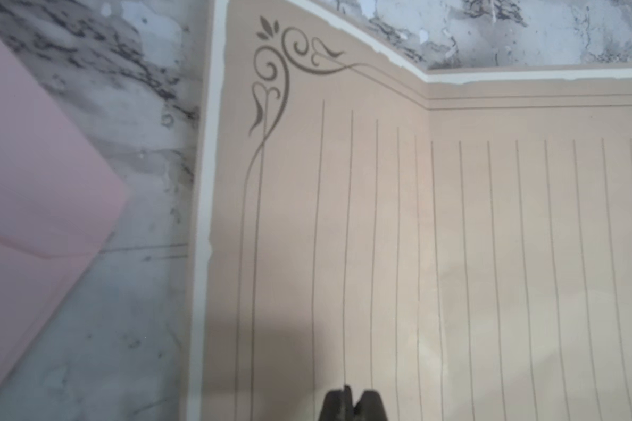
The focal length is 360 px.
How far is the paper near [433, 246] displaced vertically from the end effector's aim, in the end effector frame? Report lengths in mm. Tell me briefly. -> Target offset 9mm up.
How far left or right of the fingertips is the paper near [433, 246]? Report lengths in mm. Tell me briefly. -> Estimate: 36mm to the right.
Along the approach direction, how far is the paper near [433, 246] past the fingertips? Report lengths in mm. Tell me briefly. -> About 59mm.
